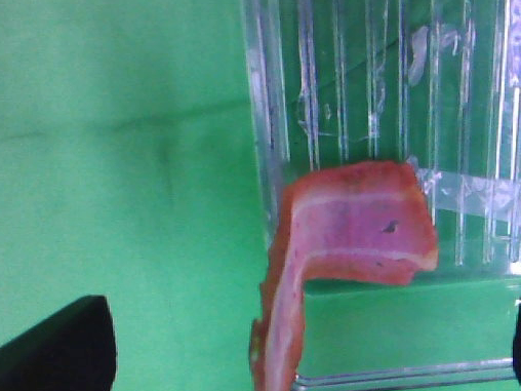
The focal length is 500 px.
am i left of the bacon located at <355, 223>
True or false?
true
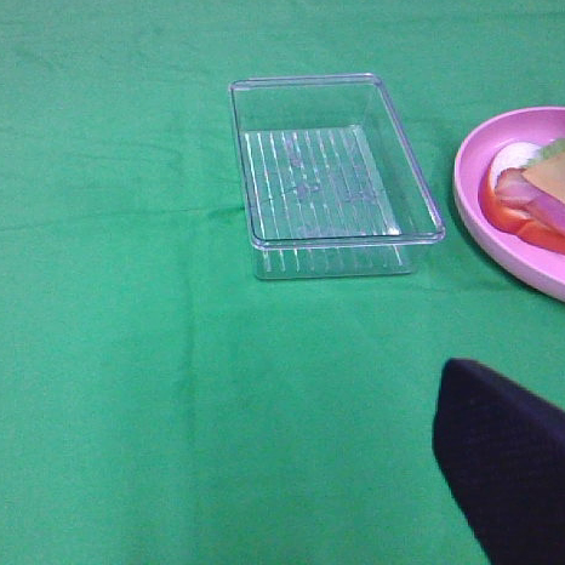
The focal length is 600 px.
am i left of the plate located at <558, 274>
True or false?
true
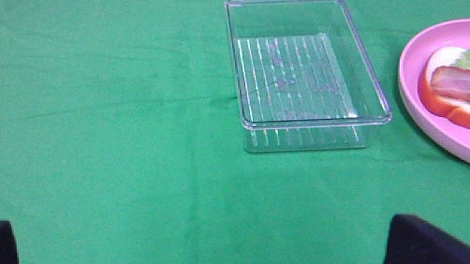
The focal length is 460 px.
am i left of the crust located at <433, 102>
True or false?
true
